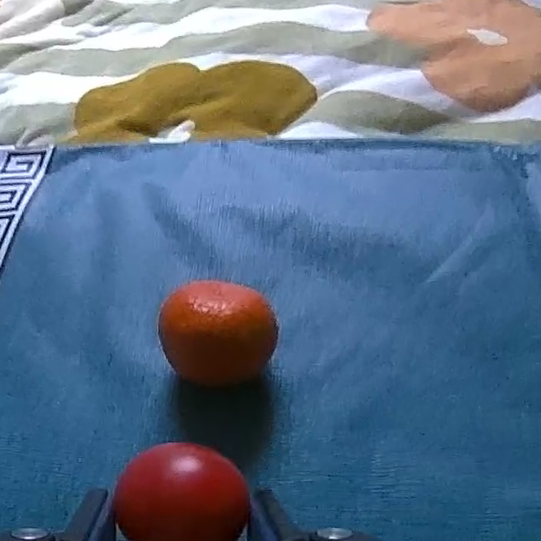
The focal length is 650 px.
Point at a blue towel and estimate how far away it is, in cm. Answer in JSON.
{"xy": [475, 371], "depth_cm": 20.9}
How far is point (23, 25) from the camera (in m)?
0.82
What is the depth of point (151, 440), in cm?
21.4
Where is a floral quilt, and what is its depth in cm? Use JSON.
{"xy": [286, 19], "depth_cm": 71.6}
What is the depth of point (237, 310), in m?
0.20
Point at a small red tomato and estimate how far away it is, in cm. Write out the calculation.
Pixel: (179, 498)
Endpoints: (126, 467), (235, 540)
Span in pixels = sqrt((235 - 126)**2 + (540 - 467)**2) = 131 px
Actual span ~ 2.8 cm
Depth = focal length * actual span / span in pixels = 650 * 2.8 / 131 = 13.9 cm
